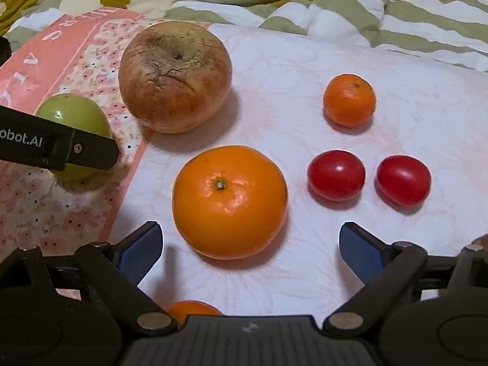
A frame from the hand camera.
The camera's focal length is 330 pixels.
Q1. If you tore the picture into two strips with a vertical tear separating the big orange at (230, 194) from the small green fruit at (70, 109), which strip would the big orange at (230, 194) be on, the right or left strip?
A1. right

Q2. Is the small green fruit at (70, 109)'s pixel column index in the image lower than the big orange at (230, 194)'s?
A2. yes

